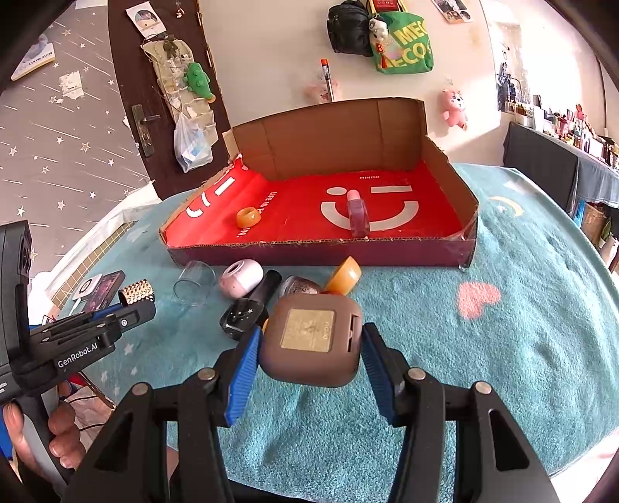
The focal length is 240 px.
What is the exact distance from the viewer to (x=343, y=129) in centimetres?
36.0

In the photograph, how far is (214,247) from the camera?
242 millimetres

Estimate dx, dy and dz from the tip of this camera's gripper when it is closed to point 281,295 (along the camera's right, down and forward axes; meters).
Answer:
(-0.026, -0.014, 0.070)

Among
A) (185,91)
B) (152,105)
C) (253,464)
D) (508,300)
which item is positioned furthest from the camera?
(185,91)

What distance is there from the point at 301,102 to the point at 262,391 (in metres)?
1.486

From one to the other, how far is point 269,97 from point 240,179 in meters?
1.164

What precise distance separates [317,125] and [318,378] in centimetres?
40.4

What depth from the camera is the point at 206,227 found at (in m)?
0.328

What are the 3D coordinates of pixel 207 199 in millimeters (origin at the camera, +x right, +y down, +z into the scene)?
(-170, -116, 357)

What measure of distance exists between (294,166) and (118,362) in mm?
434

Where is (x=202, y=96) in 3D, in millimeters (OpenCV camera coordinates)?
(-593, -950, 956)

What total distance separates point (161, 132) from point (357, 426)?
1237 mm

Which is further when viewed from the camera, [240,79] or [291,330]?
[240,79]

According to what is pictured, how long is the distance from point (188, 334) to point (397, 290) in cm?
20.4

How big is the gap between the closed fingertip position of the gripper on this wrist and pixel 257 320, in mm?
75

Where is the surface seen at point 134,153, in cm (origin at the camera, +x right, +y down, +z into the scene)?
(-67.4, -44.2, 64.2)

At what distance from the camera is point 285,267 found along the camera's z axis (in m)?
0.253

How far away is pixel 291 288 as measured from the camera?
0.196 metres

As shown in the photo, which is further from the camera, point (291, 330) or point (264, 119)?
point (264, 119)

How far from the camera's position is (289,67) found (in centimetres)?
101.2

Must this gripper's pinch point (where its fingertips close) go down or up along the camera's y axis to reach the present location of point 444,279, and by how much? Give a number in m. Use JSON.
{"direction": "up", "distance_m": 0.027}

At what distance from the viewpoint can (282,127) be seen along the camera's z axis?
379 millimetres

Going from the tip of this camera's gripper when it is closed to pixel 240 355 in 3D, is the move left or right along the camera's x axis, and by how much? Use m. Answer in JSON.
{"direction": "left", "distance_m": 0.030}

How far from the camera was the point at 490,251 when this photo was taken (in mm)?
205

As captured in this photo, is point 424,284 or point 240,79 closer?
point 424,284

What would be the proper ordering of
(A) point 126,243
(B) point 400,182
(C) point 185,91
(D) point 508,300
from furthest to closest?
(C) point 185,91
(A) point 126,243
(B) point 400,182
(D) point 508,300

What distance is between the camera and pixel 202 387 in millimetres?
68
